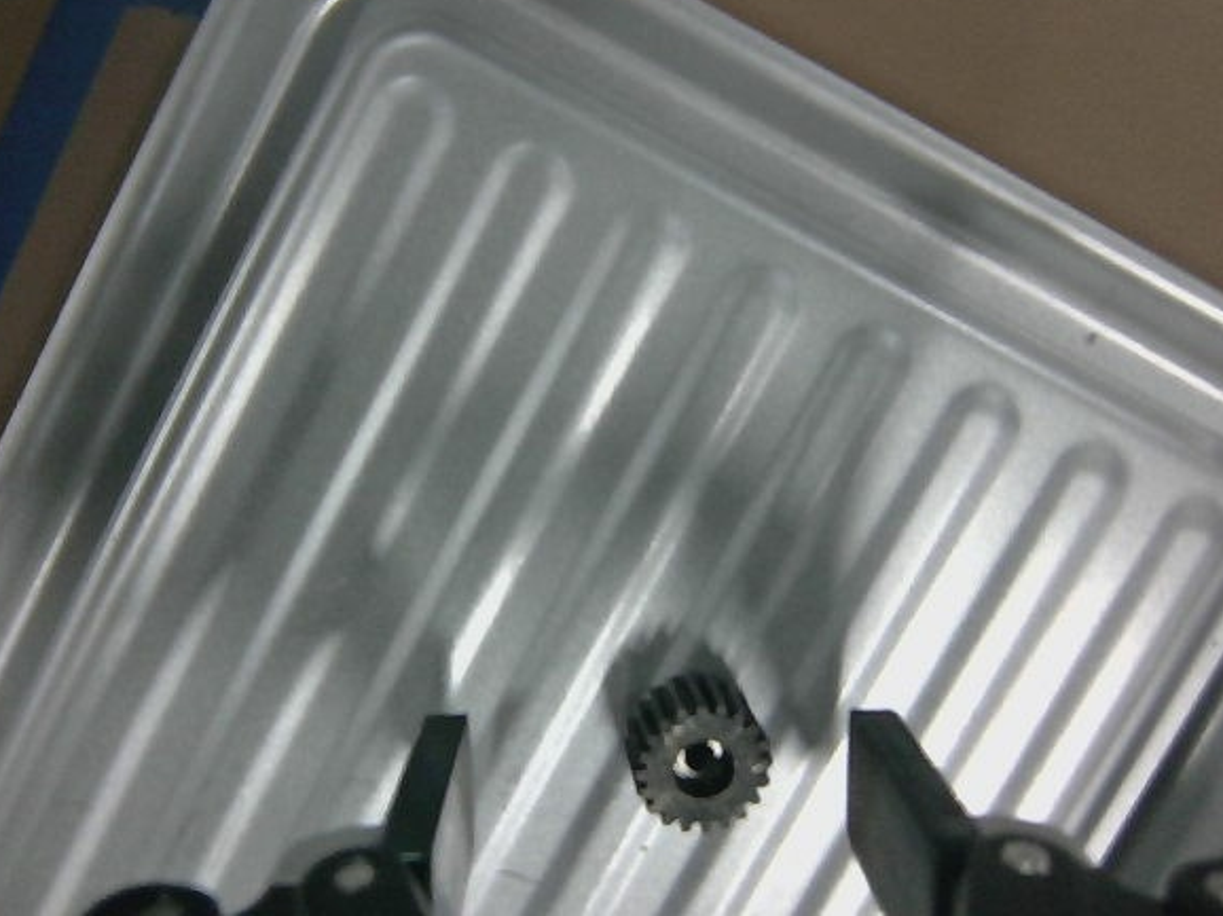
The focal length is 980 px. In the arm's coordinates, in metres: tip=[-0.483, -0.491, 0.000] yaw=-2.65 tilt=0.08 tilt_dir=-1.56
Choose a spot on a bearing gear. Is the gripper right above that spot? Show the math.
Bearing gear: at (699, 756)
Where the gripper would land: (656, 762)
Gap right in the image ≈ 0.005 m
Gap up in the image ≈ 0.004 m
Image right, in the arm's axes = (cos(yaw), sin(yaw)) = (cos(-2.65), sin(-2.65)) = (-0.882, -0.472)
Image up, in the arm's axes = (-sin(yaw), cos(yaw)) = (0.472, -0.882)
Move = gap right · image right + gap up · image up = 0.005 · (-0.882, -0.472) + 0.004 · (0.472, -0.882) = (-0.003, -0.006) m
Target = tip + move = (-0.483, -0.491) + (-0.003, -0.006) = (-0.486, -0.497) m
Length of the move = √((-0.003)² + (-0.006)²) = 0.007 m
Lined up (within 0.02 m)? 0.007 < 0.02, so yes
